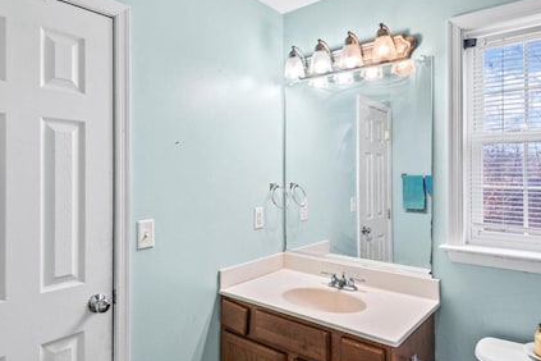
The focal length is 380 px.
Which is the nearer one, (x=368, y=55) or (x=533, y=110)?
(x=533, y=110)

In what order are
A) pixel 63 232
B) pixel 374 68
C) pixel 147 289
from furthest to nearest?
pixel 374 68 > pixel 147 289 > pixel 63 232

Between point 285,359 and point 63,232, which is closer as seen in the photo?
point 63,232

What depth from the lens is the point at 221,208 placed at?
1.97 m

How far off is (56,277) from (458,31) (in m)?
1.96

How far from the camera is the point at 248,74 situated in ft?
6.93

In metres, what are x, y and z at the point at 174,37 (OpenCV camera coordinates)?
(-0.44, -0.65, 1.74)

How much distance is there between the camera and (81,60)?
1.42m

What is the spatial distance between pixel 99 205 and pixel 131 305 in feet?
1.42

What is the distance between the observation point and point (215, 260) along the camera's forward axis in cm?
194

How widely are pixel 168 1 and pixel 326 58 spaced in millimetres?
866

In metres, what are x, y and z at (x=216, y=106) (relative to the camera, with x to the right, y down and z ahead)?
(-0.27, -0.37, 1.93)

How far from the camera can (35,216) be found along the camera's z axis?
131cm

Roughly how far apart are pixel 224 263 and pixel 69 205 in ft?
2.78

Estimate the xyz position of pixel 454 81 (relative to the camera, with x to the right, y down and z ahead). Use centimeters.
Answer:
(86, -46, 174)

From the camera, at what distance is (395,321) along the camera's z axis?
1549 millimetres

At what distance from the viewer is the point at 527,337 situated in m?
1.57

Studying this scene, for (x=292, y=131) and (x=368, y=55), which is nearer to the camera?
(x=368, y=55)

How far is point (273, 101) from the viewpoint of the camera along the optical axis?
2281mm

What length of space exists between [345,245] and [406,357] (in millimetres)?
738

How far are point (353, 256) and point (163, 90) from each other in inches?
51.7

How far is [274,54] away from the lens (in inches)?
90.0

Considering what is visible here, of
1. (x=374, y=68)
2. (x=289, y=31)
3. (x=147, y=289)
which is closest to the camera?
(x=147, y=289)
